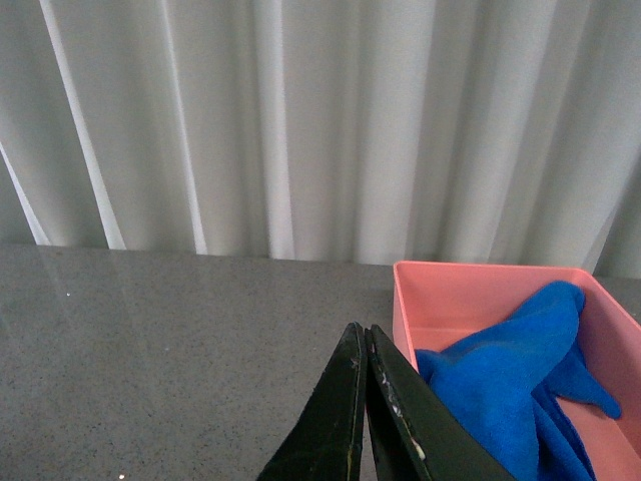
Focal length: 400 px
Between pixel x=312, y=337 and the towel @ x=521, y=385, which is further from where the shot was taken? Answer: Pixel x=312, y=337.
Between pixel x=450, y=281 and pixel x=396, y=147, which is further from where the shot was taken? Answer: Pixel x=396, y=147.
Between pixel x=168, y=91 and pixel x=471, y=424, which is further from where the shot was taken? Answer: Pixel x=168, y=91.
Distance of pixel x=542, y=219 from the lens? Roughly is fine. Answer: 68 centimetres.
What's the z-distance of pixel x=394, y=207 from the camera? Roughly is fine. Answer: 67 centimetres.
